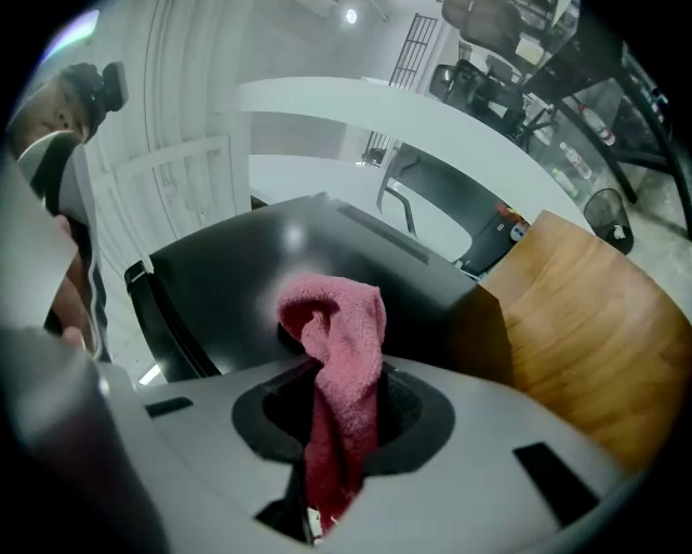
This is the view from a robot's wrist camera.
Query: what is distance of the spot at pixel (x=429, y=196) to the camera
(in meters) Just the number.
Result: 1.02
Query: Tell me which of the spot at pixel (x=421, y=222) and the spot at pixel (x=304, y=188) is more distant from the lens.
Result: spot at pixel (x=304, y=188)
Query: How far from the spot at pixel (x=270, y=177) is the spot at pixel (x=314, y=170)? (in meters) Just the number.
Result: 0.91
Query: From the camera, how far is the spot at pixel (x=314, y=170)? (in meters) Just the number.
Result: 2.46
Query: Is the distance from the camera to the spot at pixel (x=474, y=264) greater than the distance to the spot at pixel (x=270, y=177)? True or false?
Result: False
